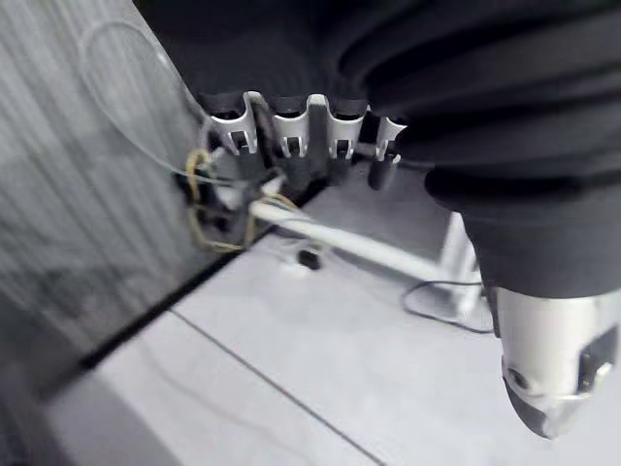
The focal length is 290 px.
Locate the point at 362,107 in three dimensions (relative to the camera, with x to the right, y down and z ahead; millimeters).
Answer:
(16, -50, 109)

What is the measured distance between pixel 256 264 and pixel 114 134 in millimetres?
482

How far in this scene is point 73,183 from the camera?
0.590m

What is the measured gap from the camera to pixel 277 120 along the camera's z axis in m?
0.122

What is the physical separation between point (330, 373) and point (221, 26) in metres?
0.696

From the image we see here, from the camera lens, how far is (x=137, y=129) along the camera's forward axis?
0.652 metres

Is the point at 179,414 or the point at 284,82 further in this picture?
the point at 179,414

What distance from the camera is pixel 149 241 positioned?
2.486 ft

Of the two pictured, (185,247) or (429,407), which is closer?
(429,407)

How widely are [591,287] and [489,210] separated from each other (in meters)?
0.032

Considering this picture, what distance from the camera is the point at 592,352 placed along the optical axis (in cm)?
8.1

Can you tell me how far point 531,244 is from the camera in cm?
6.9

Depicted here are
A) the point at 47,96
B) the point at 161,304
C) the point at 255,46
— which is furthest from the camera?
the point at 161,304

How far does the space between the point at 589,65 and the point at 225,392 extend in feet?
2.445

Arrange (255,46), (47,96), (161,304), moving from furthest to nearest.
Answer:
(161,304), (47,96), (255,46)

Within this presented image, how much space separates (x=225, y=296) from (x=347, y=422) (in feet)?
1.497

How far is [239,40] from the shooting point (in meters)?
0.069

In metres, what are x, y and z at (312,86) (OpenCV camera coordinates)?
(-0.002, -0.043, 0.081)

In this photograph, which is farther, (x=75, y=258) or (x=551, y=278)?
(x=75, y=258)

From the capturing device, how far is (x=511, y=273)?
0.078 m

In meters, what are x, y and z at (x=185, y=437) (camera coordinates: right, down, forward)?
(-0.267, 0.392, 0.590)

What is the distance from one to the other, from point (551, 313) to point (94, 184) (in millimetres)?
775

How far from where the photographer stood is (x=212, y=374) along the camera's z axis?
26.78 inches
